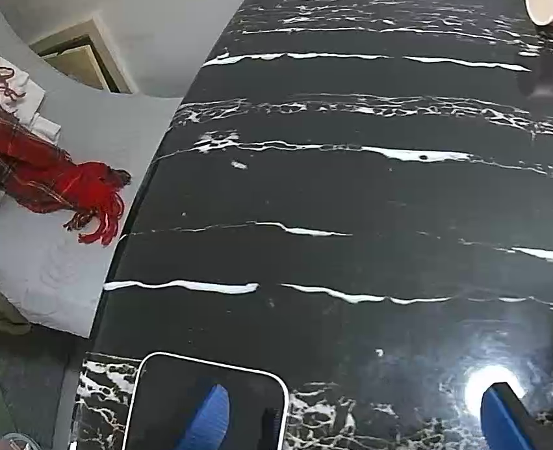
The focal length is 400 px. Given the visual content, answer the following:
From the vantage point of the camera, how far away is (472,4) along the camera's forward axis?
299 millimetres

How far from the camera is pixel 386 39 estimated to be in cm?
27.9

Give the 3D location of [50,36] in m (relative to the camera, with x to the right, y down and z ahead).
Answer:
(-0.555, -0.451, 0.761)

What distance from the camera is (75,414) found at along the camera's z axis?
0.566ft

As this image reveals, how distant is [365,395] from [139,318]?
0.118m

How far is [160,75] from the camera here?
83.5cm

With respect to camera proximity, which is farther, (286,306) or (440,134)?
(440,134)

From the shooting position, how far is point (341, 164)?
0.708 ft

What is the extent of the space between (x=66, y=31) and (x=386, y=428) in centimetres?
96.8

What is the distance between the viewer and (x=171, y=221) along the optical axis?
22.1 cm

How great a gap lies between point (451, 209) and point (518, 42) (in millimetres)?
191

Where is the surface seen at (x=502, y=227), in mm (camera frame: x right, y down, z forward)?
(111, -1, 176)

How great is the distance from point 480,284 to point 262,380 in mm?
106

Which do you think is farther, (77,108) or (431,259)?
(77,108)

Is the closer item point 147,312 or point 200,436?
point 200,436

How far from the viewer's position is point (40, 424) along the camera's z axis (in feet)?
2.571

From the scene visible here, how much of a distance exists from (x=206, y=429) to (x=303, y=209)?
12.7 centimetres

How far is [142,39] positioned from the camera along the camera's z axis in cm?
75.9

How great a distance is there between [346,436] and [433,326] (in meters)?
0.060

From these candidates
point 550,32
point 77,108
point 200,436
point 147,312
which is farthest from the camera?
point 77,108

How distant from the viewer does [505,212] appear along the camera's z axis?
0.589 ft

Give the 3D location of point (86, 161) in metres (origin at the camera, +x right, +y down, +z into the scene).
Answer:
(-0.372, -0.129, 0.711)

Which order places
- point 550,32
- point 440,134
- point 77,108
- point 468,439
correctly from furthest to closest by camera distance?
1. point 77,108
2. point 550,32
3. point 440,134
4. point 468,439
